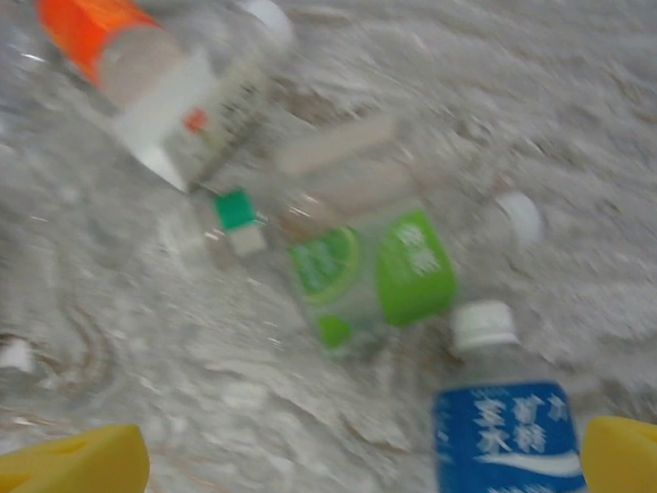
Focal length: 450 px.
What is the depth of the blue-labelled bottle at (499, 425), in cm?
19.7
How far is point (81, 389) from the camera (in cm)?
24.3
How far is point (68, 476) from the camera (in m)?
0.071
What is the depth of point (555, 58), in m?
0.346
